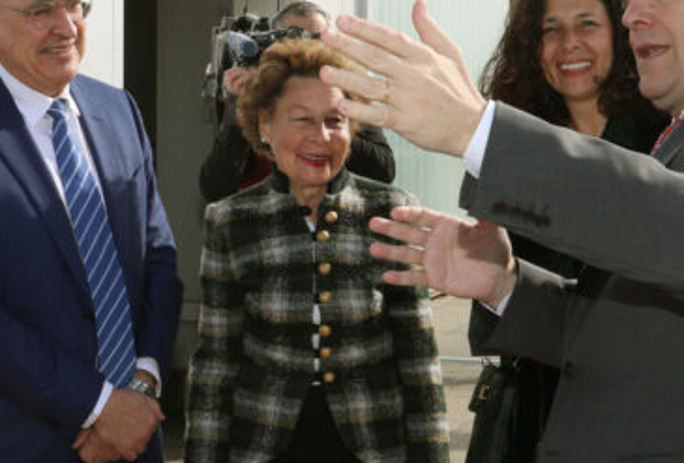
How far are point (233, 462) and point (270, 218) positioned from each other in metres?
0.62

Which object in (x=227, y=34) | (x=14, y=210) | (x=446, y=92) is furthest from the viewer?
(x=227, y=34)

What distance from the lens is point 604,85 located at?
3.38 m

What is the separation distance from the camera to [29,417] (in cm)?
300

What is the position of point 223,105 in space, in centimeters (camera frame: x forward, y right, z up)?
(518, -46, 49)

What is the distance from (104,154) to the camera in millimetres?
3207

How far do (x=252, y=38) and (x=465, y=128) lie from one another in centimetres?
286

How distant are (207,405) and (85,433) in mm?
398

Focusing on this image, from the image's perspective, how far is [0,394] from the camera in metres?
2.99

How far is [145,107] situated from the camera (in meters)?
9.36

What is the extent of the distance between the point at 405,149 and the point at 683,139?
9864 millimetres

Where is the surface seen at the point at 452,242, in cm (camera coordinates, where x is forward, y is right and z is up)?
(226, 19, -2)

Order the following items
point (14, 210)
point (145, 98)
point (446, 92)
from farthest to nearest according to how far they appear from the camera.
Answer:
point (145, 98)
point (14, 210)
point (446, 92)

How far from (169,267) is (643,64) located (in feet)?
4.96

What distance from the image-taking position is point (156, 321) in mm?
3256

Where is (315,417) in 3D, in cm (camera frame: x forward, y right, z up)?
(326, -6, -46)

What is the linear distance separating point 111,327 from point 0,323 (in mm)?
304

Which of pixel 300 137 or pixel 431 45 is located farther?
pixel 300 137

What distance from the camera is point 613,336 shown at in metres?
2.04

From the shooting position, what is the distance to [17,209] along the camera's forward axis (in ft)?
9.77

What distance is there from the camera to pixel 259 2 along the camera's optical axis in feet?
27.1

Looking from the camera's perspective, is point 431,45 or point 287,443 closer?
point 431,45

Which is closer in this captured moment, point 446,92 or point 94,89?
point 446,92
